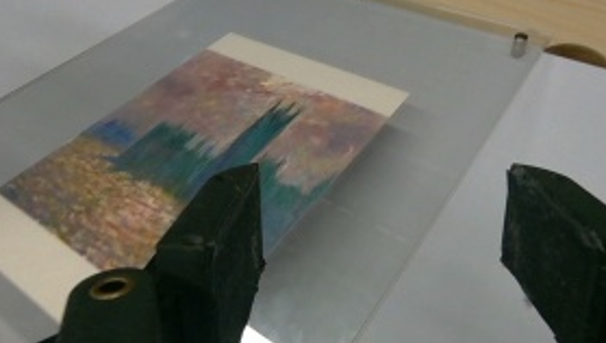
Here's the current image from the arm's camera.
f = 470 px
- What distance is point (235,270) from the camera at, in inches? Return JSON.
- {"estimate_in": 3.1}
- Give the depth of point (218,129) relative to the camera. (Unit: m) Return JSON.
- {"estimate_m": 0.241}
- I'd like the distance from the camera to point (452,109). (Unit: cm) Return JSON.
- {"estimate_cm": 26.4}
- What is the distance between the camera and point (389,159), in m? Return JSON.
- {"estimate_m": 0.255}
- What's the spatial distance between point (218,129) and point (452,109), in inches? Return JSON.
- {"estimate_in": 5.1}
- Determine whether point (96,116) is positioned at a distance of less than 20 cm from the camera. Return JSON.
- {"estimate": false}
